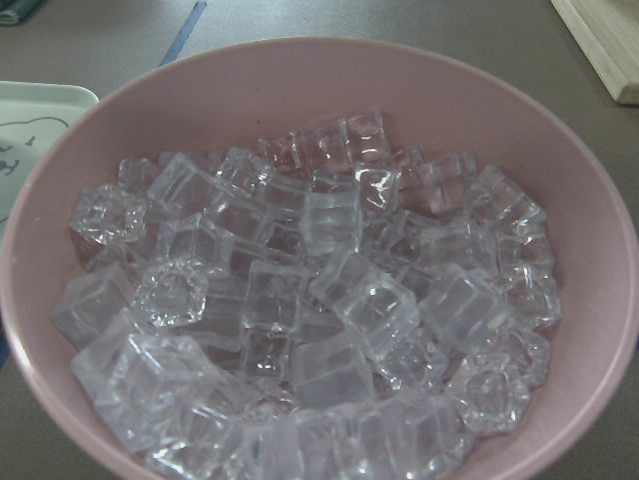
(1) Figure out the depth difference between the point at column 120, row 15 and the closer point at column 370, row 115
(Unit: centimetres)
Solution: 19.4
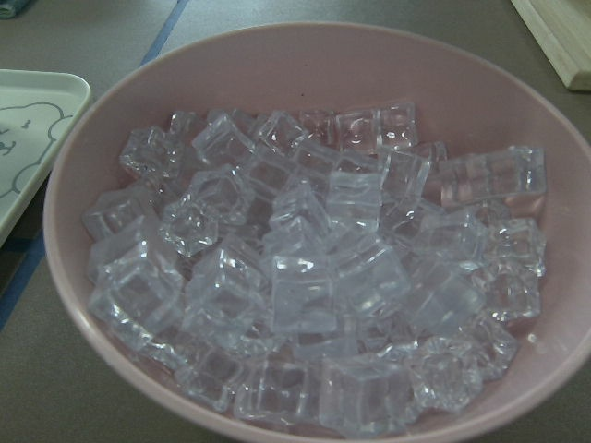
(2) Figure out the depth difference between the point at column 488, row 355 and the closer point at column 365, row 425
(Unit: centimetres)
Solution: 2.2
